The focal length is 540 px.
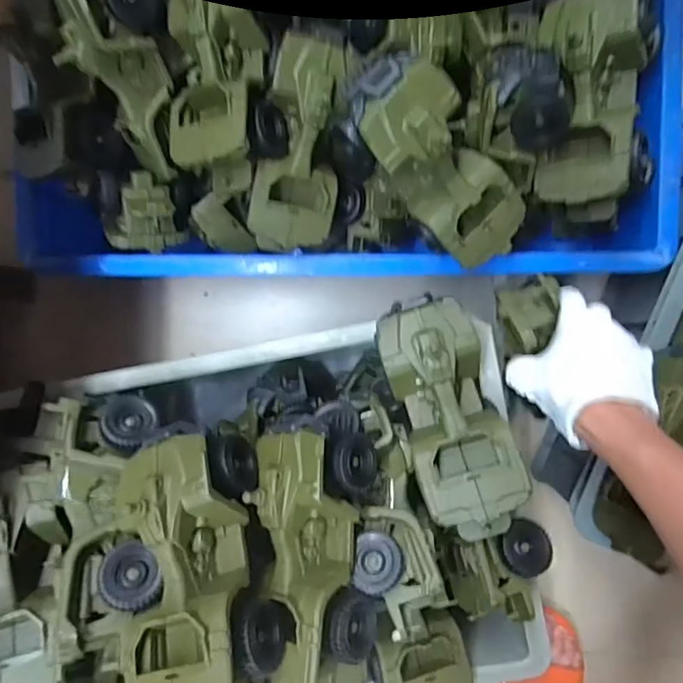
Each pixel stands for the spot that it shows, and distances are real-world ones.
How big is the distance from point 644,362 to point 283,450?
298mm

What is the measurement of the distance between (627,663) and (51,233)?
0.82 metres

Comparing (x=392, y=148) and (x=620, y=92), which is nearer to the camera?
(x=392, y=148)

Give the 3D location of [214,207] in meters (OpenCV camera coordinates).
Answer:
(-0.127, -0.134, 0.534)

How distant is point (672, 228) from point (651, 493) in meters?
0.29

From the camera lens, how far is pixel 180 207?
551 millimetres

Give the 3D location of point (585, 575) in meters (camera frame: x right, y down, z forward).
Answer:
(0.306, 0.293, 0.670)

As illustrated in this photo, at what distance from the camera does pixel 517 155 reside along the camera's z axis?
1.495ft

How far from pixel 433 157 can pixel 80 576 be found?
387mm

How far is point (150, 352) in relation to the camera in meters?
0.70

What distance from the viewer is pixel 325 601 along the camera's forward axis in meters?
0.36

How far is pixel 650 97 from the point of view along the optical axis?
1.682 feet

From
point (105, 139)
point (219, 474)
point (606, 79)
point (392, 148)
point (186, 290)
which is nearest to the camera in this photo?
point (219, 474)

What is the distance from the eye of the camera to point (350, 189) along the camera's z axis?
531mm

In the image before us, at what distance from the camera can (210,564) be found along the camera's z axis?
1.209ft

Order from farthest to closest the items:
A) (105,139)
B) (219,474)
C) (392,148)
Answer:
1. (105,139)
2. (392,148)
3. (219,474)

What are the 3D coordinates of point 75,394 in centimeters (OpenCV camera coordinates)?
(-25.0, 5.0, 50.4)

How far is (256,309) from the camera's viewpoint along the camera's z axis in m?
0.68

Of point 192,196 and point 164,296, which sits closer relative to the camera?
point 192,196

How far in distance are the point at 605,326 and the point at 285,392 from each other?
0.29 meters

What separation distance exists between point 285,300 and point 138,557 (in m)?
0.38

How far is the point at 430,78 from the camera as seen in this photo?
397 mm

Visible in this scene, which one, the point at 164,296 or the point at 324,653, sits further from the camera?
the point at 164,296
